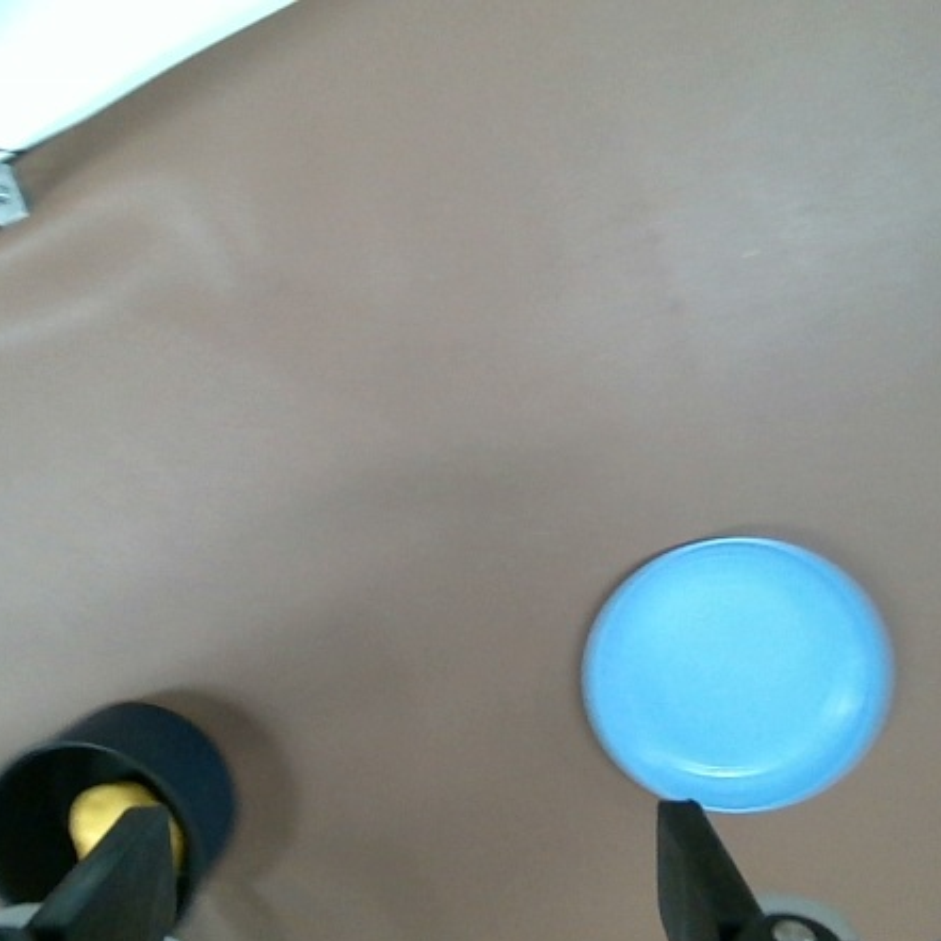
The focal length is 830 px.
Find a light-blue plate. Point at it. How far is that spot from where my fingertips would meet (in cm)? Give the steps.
Where the fingertips would meet: pixel (415, 814), depth ≈ 16.4 cm
Light-blue plate: pixel (735, 665), depth ≈ 57.6 cm
Ahead = object depth - fingertip depth = 57.6 - 16.4 = 41.2 cm
Right of the fingertips ≈ 19.7 cm
Down from the fingertips ≈ 4.6 cm
Distance = √(ahead² + right² + down²) = √(41.2² + 19.7² + 4.6²) = 45.9 cm
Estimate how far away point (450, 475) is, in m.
0.585
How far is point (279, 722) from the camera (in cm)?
63.8
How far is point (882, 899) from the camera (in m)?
0.599
